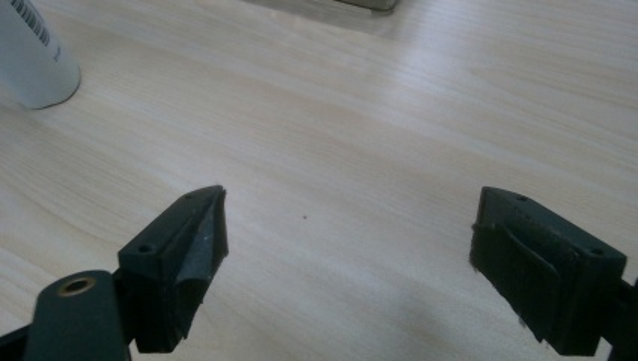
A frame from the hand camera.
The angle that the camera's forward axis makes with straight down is 33°.
